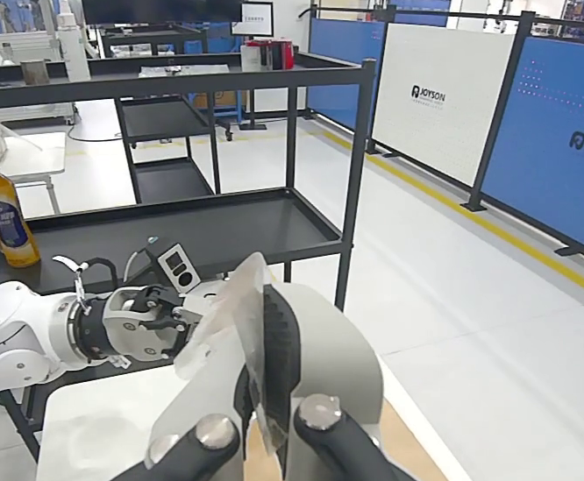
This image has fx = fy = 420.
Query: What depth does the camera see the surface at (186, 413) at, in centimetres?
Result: Close to 8.6 centimetres.
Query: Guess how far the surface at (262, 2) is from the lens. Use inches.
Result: It's about 141.7 inches away.
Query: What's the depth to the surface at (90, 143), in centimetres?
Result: The surface at (90, 143) sits about 337.0 centimetres away.
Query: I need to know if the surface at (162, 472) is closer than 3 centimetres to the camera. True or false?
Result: false
